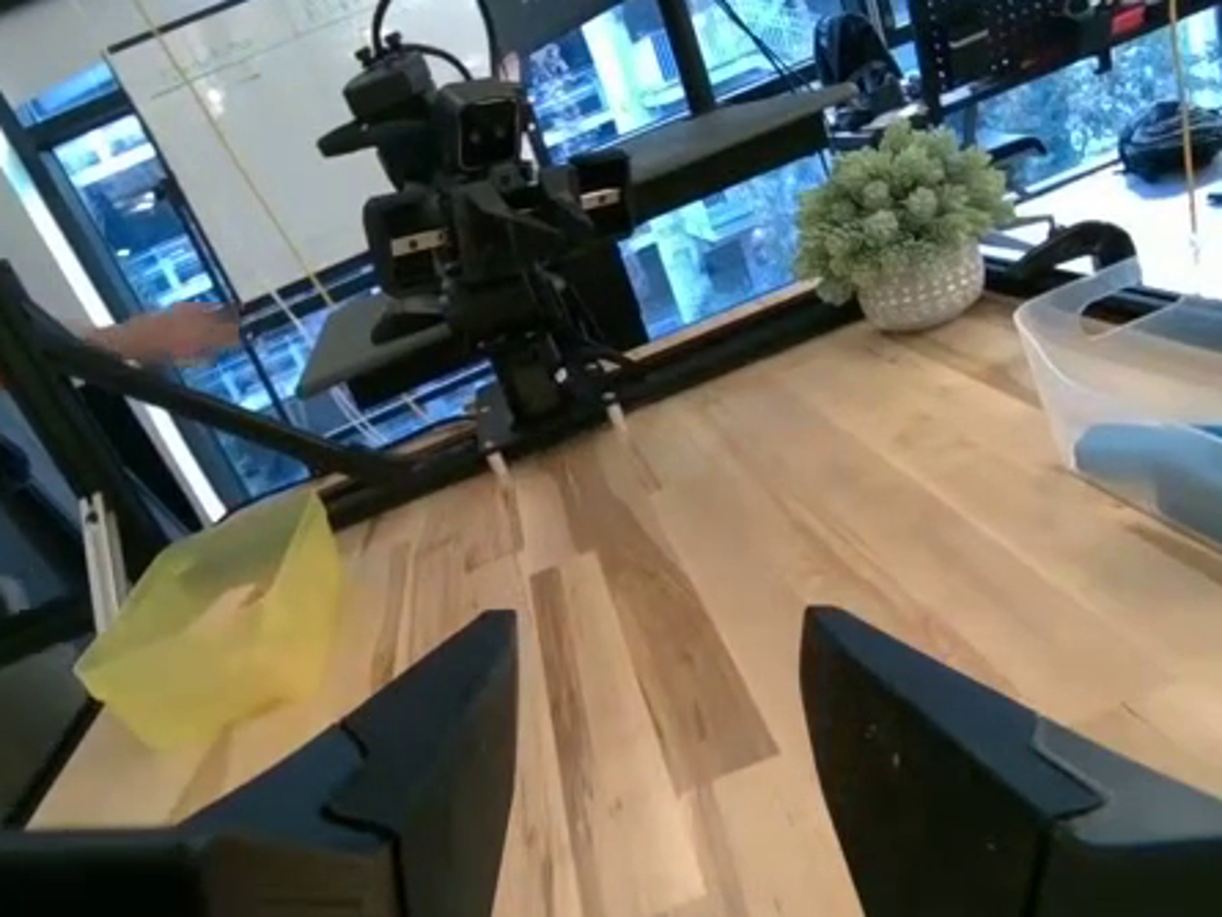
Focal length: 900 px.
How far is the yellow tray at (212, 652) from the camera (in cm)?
55.2
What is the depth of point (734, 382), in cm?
73.8
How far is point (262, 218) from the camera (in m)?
3.19
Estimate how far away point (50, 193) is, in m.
3.30
